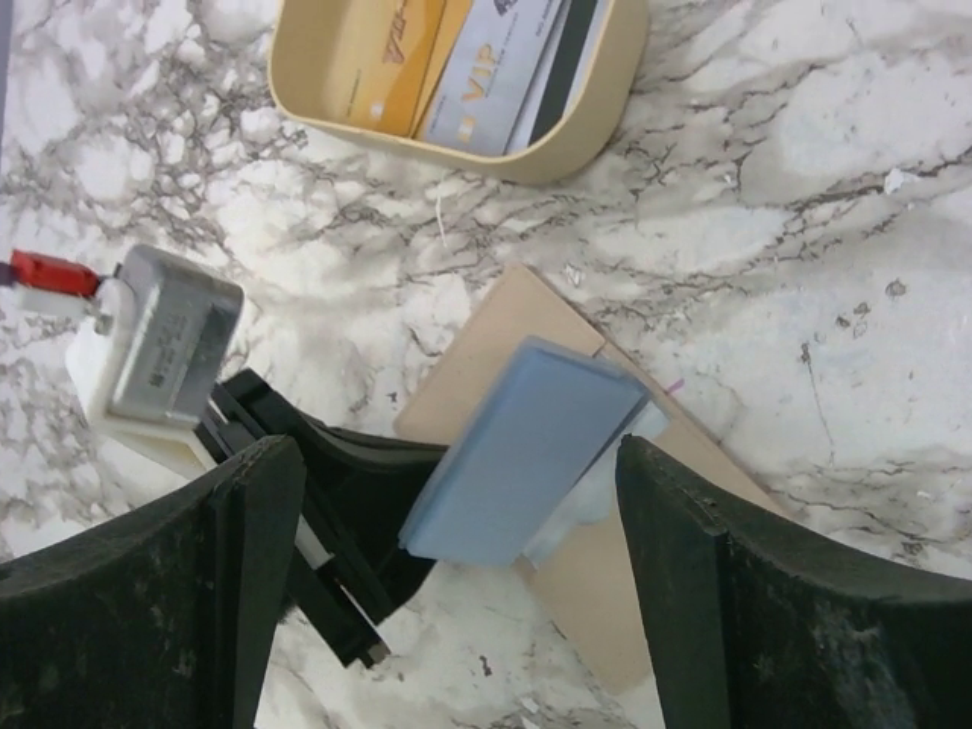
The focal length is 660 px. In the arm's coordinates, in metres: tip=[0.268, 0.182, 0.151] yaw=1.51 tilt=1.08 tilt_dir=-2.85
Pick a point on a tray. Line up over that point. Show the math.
Tray: pixel (533, 160)
Where the gripper would land: (659, 443)
Gap right in the picture ≈ -0.032 m
Gap up in the picture ≈ 0.111 m
Picture right, in the arm's axes = (cos(yaw), sin(yaw)) = (cos(1.51), sin(1.51)) = (0.061, 0.998)
Picture up, in the arm's axes = (-sin(yaw), cos(yaw)) = (-0.998, 0.061)
Move = gap right × picture right + gap up × picture up = -0.032 × (0.061, 0.998) + 0.111 × (-0.998, 0.061) = (-0.113, -0.025) m
Target = tip + move = (0.268, 0.182) + (-0.113, -0.025) = (0.155, 0.157) m
Distance to move = √((-0.113)² + (-0.025)²) = 0.116 m
Already lined up (within 0.02 m)? 0.116 ≥ 0.02, so no
